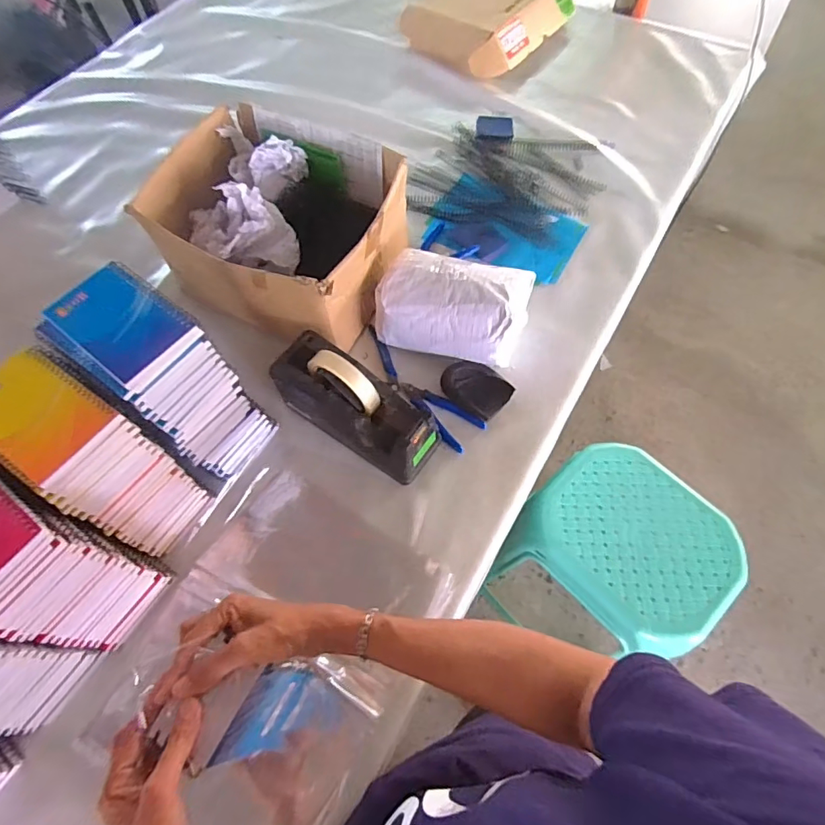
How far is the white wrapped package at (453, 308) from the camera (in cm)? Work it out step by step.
Opposite edges: (374, 292), (526, 322)
True span ≈ 20.5 cm
Span in pixels = √((526 − 374)² + (322 − 292)²) = 155 px
Focal length ≈ 490 px
Depth = focal length × true span ÷ span in pixels = 490 × 20.5 ÷ 155 = 64.8 cm
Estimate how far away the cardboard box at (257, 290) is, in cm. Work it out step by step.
Opposite edges: (127, 205), (374, 310)
True span ≈ 37.4 cm
Span in pixels = √((374 − 127)² + (310 − 205)²) = 268 px
Depth = focal length × true span ÷ span in pixels = 490 × 37.4 ÷ 268 = 68.4 cm
